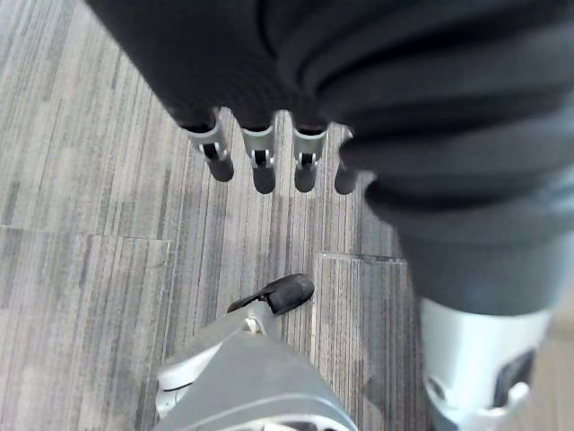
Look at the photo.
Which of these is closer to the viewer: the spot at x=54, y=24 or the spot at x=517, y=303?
spot at x=517, y=303
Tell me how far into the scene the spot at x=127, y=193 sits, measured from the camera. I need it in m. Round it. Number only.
0.58
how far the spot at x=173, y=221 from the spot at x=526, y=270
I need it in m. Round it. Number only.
0.61
